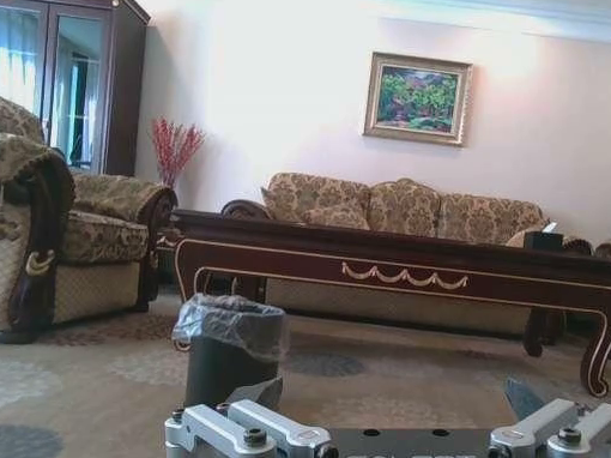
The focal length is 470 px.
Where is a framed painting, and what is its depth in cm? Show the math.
Pixel: (418, 94)
Edge pixels: (369, 93), (468, 105)
Apparent span = √((468 - 369)² + (105 - 93)²) = 100 px
Actual span ≈ 78.2 cm
Distance from the camera = focal length · actual span / apparent span = 470 · 78.2 / 100 = 367.5 cm
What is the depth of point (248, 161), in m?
3.740
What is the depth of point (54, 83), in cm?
332.2
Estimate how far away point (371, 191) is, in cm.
350.6
